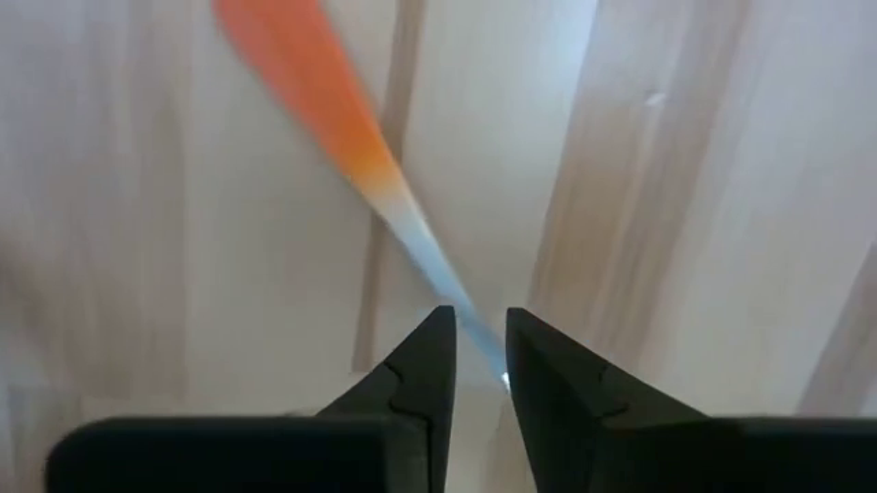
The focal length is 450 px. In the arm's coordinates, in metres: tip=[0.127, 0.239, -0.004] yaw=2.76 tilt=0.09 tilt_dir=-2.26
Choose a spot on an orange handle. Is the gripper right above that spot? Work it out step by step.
Orange handle: at (295, 69)
Spot straight below the gripper: (475, 294)
Error right in the image: about -0.046 m
Error up in the image: about 0.060 m
Image right, in the arm's axes = (cos(yaw), sin(yaw)) = (cos(2.76), sin(2.76)) = (-0.928, 0.372)
Image up, in the arm's axes = (-sin(yaw), cos(yaw)) = (-0.372, -0.928)
Move = error right * image right + error up * image up = -0.046 * (-0.928, 0.372) + 0.060 * (-0.372, -0.928) = (0.020, -0.073) m
New position = tip + move = (0.127, 0.239) + (0.020, -0.073) = (0.147, 0.166) m
Distance to move = sqrt(0.020^2 + (-0.073)^2) = 0.076 m
Lined up (within 0.02 m)? 0.076 >= 0.02, so no
